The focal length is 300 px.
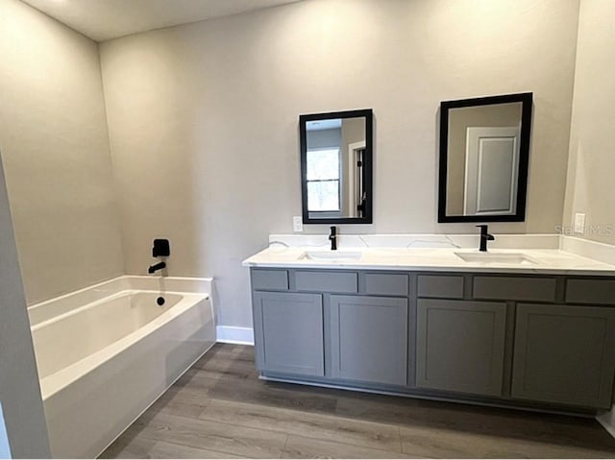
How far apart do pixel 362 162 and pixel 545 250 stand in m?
1.39

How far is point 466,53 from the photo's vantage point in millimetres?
2008

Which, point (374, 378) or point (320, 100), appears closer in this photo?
point (374, 378)

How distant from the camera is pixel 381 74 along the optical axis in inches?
84.6

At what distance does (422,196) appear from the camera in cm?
220

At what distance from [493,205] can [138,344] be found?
253cm

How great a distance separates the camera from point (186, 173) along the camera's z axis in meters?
2.60

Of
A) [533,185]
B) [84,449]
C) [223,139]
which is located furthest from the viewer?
[223,139]

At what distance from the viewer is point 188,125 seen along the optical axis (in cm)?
254

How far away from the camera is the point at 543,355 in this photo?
166 centimetres

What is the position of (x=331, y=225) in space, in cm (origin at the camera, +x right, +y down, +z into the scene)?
(19, -4, 238)

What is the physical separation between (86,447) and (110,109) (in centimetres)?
254

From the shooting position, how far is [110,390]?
5.45ft

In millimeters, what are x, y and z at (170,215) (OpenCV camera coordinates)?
(-1234, -130, 2688)

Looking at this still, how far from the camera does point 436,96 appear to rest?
209 cm

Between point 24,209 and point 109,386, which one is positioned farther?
point 24,209

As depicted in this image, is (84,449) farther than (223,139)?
No

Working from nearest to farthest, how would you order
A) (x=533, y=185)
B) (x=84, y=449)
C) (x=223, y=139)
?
(x=84, y=449)
(x=533, y=185)
(x=223, y=139)

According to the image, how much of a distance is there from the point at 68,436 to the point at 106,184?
1.99 m

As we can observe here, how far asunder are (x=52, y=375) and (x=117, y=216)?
5.33 feet

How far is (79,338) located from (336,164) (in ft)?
7.92

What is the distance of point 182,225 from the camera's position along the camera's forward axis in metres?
2.68

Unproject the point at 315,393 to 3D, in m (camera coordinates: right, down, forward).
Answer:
(0.05, 1.10, 2.01)
